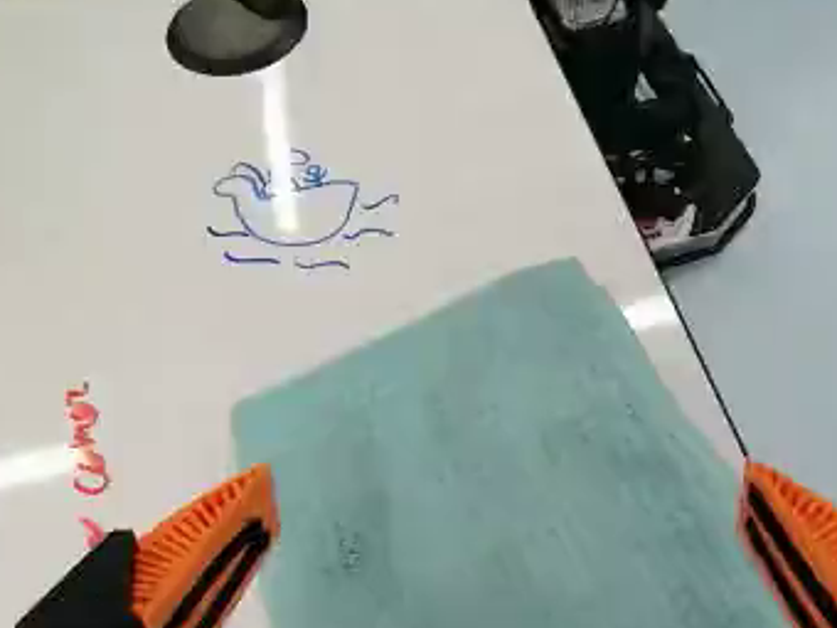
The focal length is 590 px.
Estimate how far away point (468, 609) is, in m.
0.222
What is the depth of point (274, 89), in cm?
35.7
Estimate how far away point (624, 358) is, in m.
0.262
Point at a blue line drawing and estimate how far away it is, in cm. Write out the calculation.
Location: (306, 208)
Edge pixels: (217, 200), (381, 217)
Span in pixels = √((381 - 217)² + (217 - 200)²) = 165 px
Actual span ≈ 9.2 cm
Depth = focal length × actual span / span in pixels = 590 × 9.2 / 165 = 32.9 cm
